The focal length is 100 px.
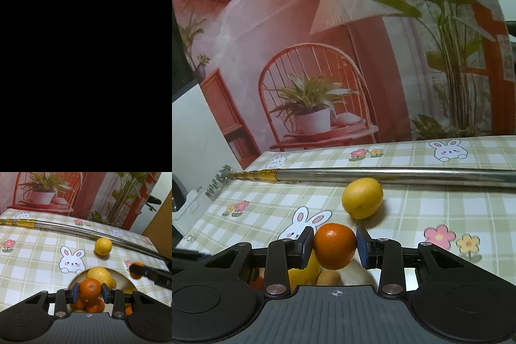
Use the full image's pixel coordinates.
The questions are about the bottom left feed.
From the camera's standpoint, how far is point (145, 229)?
2.028 feet

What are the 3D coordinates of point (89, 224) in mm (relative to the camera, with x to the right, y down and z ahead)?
(15, -152, 438)

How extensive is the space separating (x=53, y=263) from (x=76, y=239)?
0.424 ft

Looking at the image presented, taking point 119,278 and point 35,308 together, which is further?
point 119,278

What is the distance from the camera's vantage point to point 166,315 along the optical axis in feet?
0.138

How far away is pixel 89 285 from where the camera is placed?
132mm

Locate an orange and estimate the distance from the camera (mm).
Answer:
(90, 289), 129 mm

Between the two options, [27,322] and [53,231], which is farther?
[53,231]

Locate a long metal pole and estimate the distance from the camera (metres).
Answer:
(78, 232), 0.337 metres

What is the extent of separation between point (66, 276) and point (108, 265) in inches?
5.43

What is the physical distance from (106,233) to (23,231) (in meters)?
0.343

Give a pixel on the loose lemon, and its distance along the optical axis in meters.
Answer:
[103, 246], 0.287 meters

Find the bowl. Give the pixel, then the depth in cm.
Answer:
(123, 278), 25.2 cm

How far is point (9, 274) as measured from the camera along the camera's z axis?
18.1 centimetres

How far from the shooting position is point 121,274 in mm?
253

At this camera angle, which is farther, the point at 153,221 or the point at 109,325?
the point at 153,221

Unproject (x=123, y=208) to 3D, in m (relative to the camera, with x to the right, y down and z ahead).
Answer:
(0.268, -0.361, 0.622)

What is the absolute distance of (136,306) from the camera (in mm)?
66

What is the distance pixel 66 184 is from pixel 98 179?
186 mm

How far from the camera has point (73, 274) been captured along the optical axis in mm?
242

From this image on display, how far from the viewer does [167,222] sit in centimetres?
46.1
